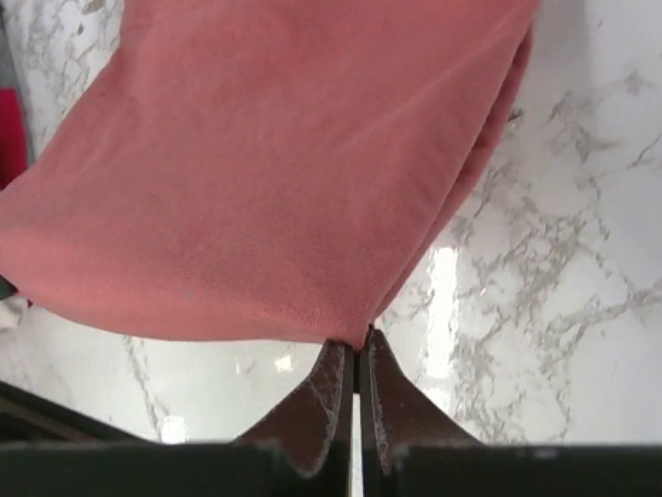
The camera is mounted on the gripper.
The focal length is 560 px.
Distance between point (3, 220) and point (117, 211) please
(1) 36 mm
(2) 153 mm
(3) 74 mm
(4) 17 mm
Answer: 3
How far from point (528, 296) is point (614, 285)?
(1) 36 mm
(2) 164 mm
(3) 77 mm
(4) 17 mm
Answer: 1
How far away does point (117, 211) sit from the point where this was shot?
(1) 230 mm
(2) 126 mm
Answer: 1
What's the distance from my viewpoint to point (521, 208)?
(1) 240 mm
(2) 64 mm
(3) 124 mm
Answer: 1
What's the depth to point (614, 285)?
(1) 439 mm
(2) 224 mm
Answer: 2
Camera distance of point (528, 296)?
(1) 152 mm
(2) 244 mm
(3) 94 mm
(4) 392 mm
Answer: 2
